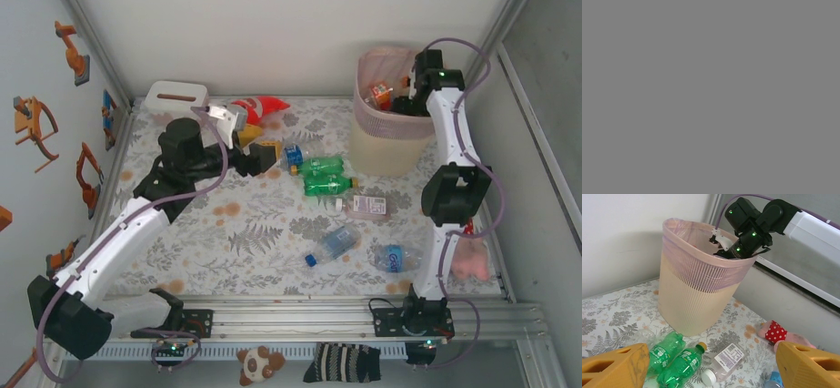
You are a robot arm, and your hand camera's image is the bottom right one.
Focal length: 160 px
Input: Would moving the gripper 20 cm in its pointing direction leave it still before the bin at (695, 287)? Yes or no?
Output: Yes.
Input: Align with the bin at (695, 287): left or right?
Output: Pretty sure it's left.
